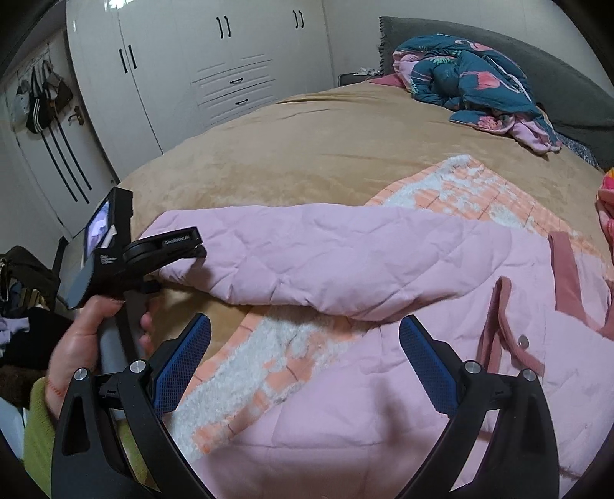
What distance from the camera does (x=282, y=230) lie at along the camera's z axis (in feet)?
0.932

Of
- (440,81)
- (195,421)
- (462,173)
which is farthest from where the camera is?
(440,81)

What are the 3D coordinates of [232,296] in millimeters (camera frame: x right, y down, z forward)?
(-79, 49, 244)

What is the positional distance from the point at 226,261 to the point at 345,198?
21.4 centimetres

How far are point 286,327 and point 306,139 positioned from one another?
1.715 feet

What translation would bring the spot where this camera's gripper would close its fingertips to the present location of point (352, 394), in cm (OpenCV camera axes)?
(3.4, 7.1, 2.2)

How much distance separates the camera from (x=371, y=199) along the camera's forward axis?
0.357 metres

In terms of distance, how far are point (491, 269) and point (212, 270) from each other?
32.6 centimetres

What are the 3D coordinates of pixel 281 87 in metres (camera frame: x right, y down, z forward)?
(-0.225, -1.555, 1.832)

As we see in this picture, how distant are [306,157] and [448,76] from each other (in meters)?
0.894

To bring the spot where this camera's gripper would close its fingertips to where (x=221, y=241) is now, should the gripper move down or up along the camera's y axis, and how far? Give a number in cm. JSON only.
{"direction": "up", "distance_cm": 5.0}

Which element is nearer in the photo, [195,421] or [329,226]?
[195,421]

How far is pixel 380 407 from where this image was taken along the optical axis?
0.142 meters

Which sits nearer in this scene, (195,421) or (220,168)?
(195,421)

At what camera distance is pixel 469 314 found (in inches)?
7.00

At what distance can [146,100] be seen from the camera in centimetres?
113.6

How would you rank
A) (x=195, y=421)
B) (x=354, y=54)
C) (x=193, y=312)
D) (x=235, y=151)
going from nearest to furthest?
(x=195, y=421) → (x=193, y=312) → (x=235, y=151) → (x=354, y=54)

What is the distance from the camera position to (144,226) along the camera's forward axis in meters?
0.420

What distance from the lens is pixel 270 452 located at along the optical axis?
0.403ft

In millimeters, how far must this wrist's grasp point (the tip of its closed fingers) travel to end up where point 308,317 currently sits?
92

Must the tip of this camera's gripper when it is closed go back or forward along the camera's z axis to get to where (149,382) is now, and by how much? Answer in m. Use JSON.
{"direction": "back", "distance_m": 0.069}

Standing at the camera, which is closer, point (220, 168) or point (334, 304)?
point (334, 304)

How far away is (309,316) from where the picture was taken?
8.57 inches

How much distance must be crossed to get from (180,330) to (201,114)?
187.1 centimetres

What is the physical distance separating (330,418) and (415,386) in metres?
0.070

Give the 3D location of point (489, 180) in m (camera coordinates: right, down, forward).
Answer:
(0.384, -0.148, 0.366)

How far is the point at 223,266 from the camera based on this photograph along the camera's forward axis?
0.266 m
